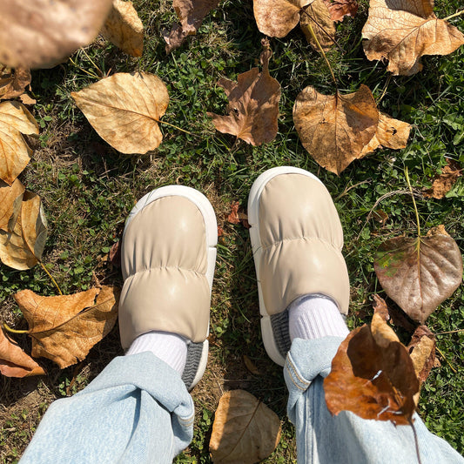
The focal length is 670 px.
Prompt: Could you estimate how far the pair of slippers at (191, 261) is from the camera? In cm, please.
Response: 83.1 centimetres

Prompt: Please tell me the depth of the padded slip-on shoe at (170, 271) as seen from the camera. In cm, please.
Response: 82.3 centimetres

Prompt: What's the z-distance of the large yellow leaf at (69, 322) from the camera? In cm, please.
Response: 79.9 centimetres

Prompt: How far from the camera would you say the white ankle sock at (315, 318) is? In cm, please.
Response: 77.8 centimetres

Prompt: How much distance separates the camera from the white rubber sole at (210, 241)? In cm, please.
Response: 85.2 centimetres

